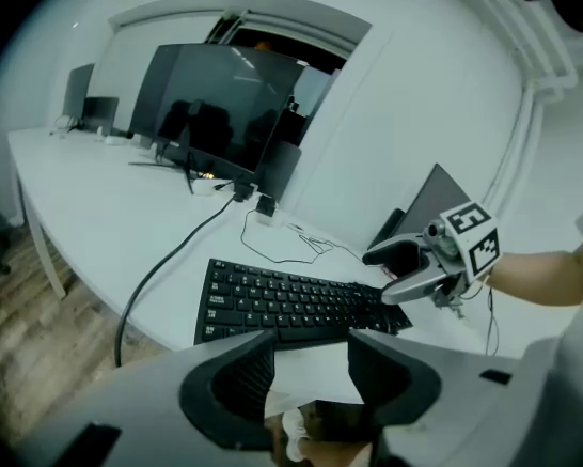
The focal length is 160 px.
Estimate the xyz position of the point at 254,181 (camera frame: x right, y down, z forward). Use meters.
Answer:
(-0.150, -0.213, 0.644)

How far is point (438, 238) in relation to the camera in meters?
0.176

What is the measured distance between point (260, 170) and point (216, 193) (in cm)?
21.8

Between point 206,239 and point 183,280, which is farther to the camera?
point 206,239

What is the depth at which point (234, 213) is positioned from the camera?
457mm

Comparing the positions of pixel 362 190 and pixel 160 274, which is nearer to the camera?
pixel 160 274

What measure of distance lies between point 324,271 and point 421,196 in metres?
0.459

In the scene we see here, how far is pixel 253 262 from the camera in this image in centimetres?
31.3

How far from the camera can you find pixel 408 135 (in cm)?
58.2

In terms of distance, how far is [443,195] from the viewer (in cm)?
45.1

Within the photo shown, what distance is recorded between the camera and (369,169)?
665 millimetres

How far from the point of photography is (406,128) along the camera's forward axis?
574mm

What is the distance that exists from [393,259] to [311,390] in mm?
239

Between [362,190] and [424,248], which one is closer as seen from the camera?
[424,248]

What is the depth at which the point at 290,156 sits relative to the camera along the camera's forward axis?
588mm

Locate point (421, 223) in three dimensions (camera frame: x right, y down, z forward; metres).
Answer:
(0.491, -0.047, 0.503)

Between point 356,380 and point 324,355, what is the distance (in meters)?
0.149
